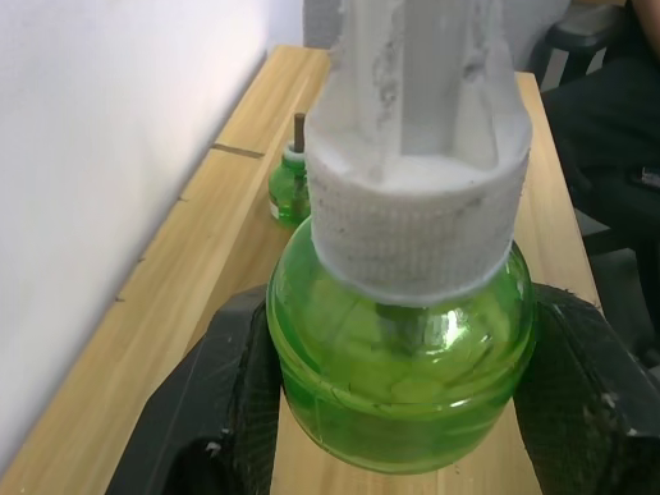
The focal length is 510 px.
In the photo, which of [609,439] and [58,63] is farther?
[58,63]

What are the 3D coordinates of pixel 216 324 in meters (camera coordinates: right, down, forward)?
(-0.016, 0.011, 0.073)

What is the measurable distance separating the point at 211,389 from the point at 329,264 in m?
0.021

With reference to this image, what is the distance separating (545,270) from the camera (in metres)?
0.307

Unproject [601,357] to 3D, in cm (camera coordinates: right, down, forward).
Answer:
(3.6, 1.4, 6.5)

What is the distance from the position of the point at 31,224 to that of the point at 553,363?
23.5 cm

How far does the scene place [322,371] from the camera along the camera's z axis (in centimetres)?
6.9

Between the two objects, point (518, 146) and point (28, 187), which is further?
point (28, 187)

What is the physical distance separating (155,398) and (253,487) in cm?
1.7

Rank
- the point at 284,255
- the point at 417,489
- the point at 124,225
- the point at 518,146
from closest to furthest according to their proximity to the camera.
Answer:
the point at 518,146 → the point at 284,255 → the point at 417,489 → the point at 124,225

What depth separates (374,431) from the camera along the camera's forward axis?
7.1 cm

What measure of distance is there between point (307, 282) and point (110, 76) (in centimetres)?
25.6

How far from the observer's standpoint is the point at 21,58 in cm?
21.2

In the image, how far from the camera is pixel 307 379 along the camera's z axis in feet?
0.234

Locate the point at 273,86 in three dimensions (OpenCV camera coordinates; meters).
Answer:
(-0.055, -0.155, 0.492)

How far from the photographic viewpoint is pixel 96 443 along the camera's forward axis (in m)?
0.233

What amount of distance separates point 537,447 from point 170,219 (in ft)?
1.018

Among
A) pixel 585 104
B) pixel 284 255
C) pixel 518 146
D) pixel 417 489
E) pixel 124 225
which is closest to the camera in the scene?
pixel 518 146

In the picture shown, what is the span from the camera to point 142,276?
30.8 centimetres

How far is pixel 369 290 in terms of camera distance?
62mm

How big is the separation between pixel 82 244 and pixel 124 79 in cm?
9.6

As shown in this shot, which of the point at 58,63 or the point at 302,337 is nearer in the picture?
the point at 302,337

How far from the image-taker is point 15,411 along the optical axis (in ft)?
0.800
